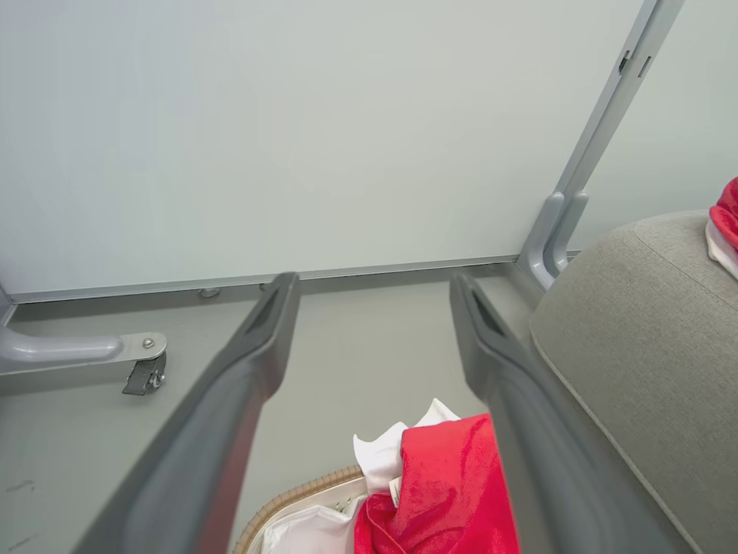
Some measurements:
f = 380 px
Query: am i right that the point at (x=572, y=378) is further from camera than the point at (x=641, y=130)
Reply YES or NO.
Result: NO
Query: In this photo, does the point at (x=668, y=50) lie less than 100 cm from the point the shot was taken from? Reply YES or NO.
Result: YES
Query: Could you estimate how far the point at (x=144, y=358) is from the camera in centimeters?
Result: 52.0 cm
Query: What's the difference between how far the point at (x=296, y=399) is and how far the point at (x=512, y=450) is from the camera in centimeters?
Result: 51.6 cm
Query: If I'm looking through this camera, how far away is the point at (x=340, y=422) in centimeters?
Result: 57.1 cm
